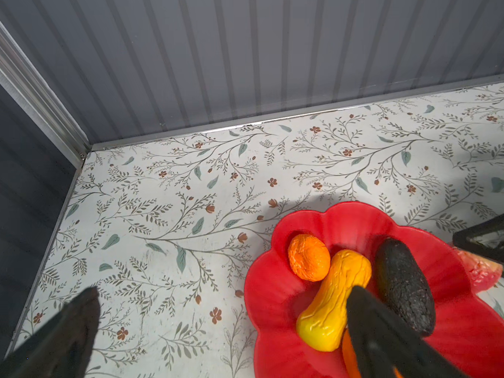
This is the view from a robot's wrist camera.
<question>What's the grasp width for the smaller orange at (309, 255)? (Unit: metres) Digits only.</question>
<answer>0.048</answer>
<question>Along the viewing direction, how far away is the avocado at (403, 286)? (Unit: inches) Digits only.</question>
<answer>10.7</answer>
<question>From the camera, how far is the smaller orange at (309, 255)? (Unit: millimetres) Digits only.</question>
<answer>303</answer>
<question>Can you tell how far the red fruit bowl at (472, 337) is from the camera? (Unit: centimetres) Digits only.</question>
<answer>24.8</answer>
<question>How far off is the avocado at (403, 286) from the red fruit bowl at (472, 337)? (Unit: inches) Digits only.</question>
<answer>2.7</answer>
